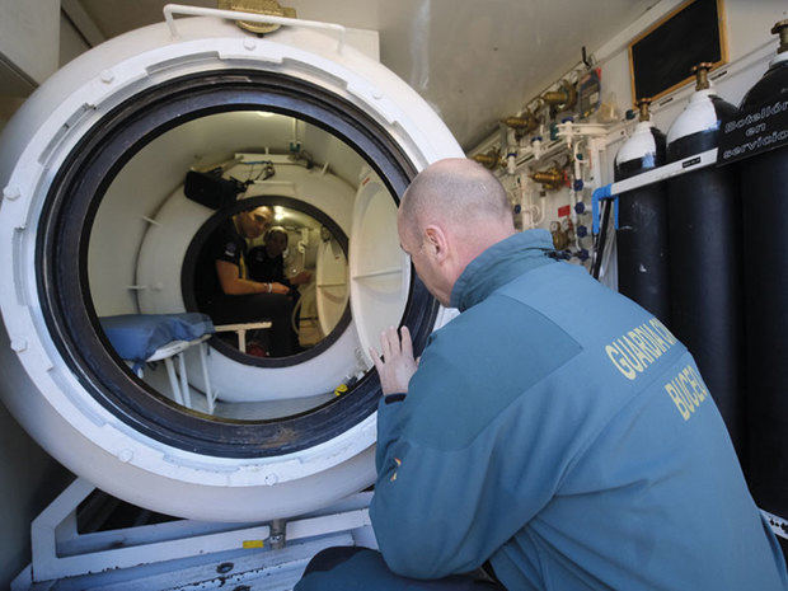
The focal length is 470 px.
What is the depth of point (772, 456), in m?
1.191
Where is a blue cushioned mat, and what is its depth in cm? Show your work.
Pixel: (153, 332)
Edge pixels: (107, 337), (212, 324)
Apparent size = √((212 - 107)² + (337 - 324)²) = 106 px
Physical size ≈ 35.3 cm
Depth = focal length · physical size / apparent size = 470 · 35.3 / 106 = 156.5 cm
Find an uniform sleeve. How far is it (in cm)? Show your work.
Pixel: (461, 465)
Edge pixels: (398, 572), (523, 364)
Apparent size = √((523 - 398)² + (572 - 364)²) = 243 px
Physical size ≈ 36.0 cm
Depth = focal length · physical size / apparent size = 470 · 36.0 / 243 = 69.6 cm
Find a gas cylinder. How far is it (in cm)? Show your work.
Pixel: (706, 254)
Edge pixels: (694, 67), (740, 460)
Apparent size = √((740 - 694)² + (460 - 67)²) = 396 px
Physical size ≈ 115.0 cm
Depth = focal length · physical size / apparent size = 470 · 115.0 / 396 = 136.5 cm
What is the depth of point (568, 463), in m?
0.663
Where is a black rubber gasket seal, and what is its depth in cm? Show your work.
Pixel: (74, 253)
Edge pixels: (181, 448), (215, 70)
Apparent size = √((215 - 181)² + (448 - 70)²) = 380 px
Physical size ≈ 86.9 cm
Depth = focal length · physical size / apparent size = 470 · 86.9 / 380 = 107.5 cm
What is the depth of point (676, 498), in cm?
66.6
